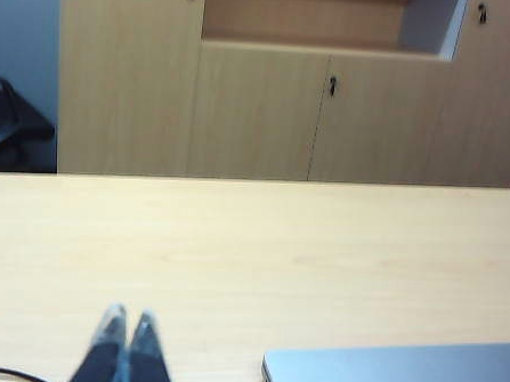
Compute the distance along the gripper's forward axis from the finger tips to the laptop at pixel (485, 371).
approximately 21.1 cm
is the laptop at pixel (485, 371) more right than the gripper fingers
yes
